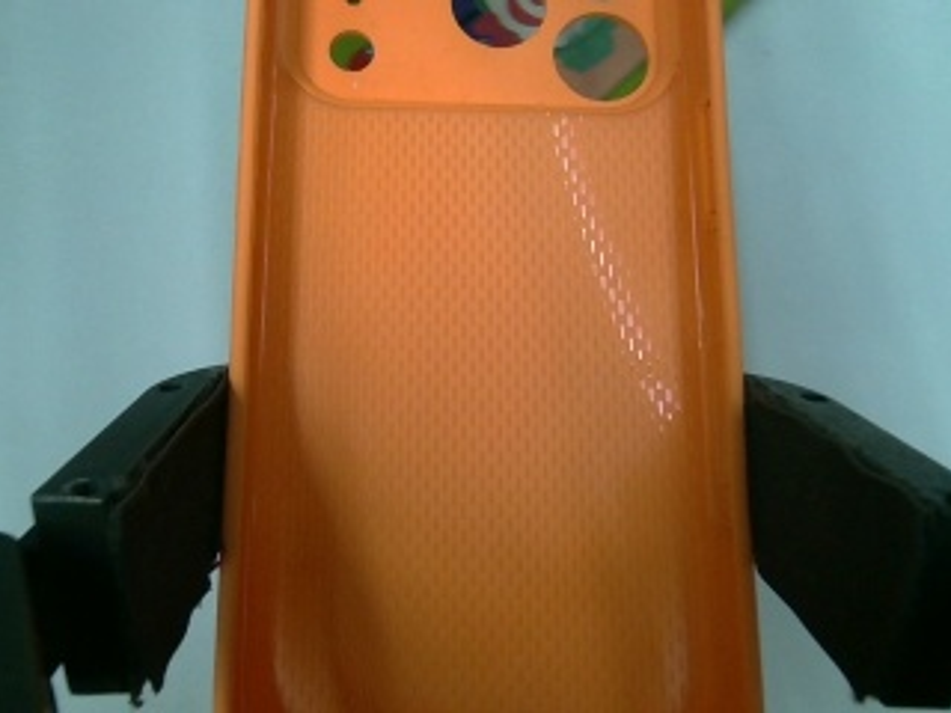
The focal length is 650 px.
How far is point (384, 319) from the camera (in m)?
0.092
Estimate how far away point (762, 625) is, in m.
0.148
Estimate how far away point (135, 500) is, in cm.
6.1
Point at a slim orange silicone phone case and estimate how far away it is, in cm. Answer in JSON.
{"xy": [488, 536], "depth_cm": 8.6}
